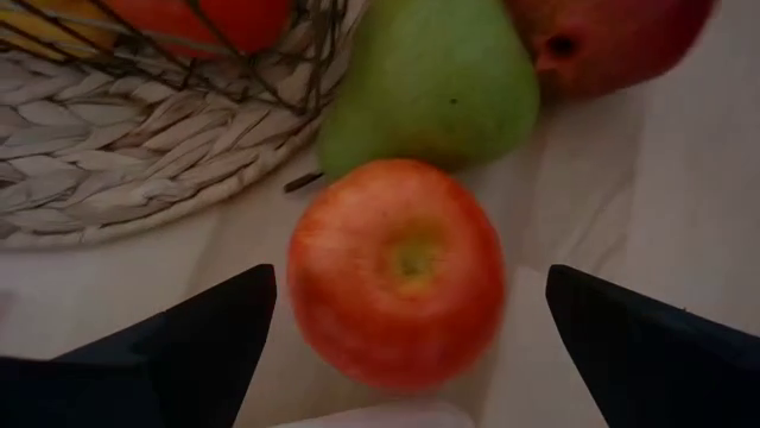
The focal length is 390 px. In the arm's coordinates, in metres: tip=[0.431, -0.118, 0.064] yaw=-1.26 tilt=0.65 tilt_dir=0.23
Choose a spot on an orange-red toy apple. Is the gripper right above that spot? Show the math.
Orange-red toy apple: at (398, 272)
Spot straight below the gripper: (418, 284)
Offset right in the picture ≈ -0.006 m
Offset up in the picture ≈ 0.003 m
Picture right, in the arm's axes = (cos(yaw), sin(yaw)) = (cos(-1.26), sin(-1.26)) = (0.306, -0.952)
Picture up, in the arm's axes = (-sin(yaw), cos(yaw)) = (0.952, 0.306)
Move = offset right * picture right + offset up * picture up = -0.006 * (0.306, -0.952) + 0.003 * (0.952, 0.306) = (0.001, 0.007) m
Target = tip + move = (0.431, -0.118) + (0.001, 0.007) = (0.432, -0.111) m
Length of the move = sqrt(0.001^2 + 0.007^2) = 0.007 m
Lined up (within 0.02 m)? 0.007 < 0.02, so yes
